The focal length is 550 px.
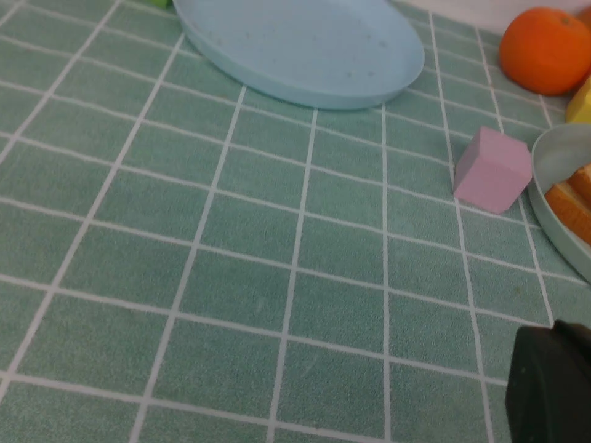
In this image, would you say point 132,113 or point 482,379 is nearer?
point 482,379

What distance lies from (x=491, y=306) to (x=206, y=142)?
17.6 cm

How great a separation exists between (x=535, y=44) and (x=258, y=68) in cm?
23.0

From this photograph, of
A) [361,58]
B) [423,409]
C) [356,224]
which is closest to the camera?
[423,409]

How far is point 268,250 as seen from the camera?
0.27 metres

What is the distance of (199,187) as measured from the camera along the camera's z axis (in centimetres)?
28.7

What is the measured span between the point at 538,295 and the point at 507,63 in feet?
0.80

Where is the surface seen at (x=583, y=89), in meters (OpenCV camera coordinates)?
(0.229, -0.105, 0.431)

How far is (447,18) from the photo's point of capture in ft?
1.72

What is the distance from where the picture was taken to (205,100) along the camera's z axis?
339mm

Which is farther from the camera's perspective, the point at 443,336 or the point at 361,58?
the point at 361,58

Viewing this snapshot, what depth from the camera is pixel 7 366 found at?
0.20m

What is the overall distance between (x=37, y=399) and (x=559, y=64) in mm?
428

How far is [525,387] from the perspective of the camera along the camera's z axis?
3.95 inches

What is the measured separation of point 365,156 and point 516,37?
0.20 m

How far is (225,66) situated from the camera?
13.89 inches

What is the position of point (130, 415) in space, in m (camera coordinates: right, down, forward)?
(-0.057, 0.068, 0.199)

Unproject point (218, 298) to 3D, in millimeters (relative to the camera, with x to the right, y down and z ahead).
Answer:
(-33, 33, 242)

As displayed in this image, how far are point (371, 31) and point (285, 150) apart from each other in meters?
0.18

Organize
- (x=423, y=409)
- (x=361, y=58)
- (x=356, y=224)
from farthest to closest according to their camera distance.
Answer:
(x=361, y=58) > (x=356, y=224) > (x=423, y=409)

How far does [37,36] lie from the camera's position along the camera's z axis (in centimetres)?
34.1

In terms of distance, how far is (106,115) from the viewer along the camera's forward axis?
1.007 ft
